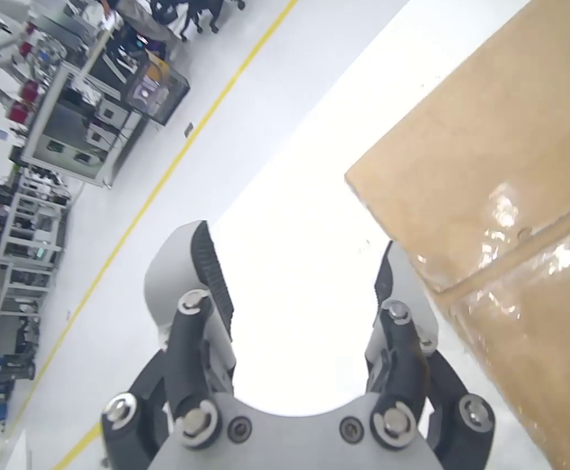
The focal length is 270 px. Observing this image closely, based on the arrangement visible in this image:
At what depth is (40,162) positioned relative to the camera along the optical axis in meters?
2.836

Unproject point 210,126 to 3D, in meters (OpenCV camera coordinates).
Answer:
(-0.582, -0.847, 2.104)

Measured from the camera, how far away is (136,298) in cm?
213.2

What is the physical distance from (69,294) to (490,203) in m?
4.399

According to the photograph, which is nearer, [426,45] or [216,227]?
[426,45]

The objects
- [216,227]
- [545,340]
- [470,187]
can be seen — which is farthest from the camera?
[216,227]

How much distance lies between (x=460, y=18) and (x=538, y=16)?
0.282m

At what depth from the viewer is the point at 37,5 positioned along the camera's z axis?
2504 mm

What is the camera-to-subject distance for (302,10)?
69.62 inches

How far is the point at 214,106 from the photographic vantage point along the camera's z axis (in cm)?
214.6

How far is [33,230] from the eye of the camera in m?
3.974

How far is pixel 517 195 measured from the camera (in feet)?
0.448

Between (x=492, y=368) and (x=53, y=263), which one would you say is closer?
(x=492, y=368)

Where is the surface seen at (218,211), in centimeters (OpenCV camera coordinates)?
(-42.1, -14.9, 171.3)

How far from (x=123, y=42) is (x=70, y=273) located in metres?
2.886

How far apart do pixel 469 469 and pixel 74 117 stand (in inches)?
157.71

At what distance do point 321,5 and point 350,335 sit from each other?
207.1 centimetres

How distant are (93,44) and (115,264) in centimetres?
211.6

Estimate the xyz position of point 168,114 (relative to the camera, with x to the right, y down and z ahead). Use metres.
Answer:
(-1.148, -1.183, 2.641)

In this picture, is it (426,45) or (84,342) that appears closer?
(426,45)

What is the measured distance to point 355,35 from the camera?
1383 millimetres

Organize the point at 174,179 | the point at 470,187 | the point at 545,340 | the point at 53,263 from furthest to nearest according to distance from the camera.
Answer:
the point at 53,263, the point at 174,179, the point at 470,187, the point at 545,340

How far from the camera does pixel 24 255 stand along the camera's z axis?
12.818 feet
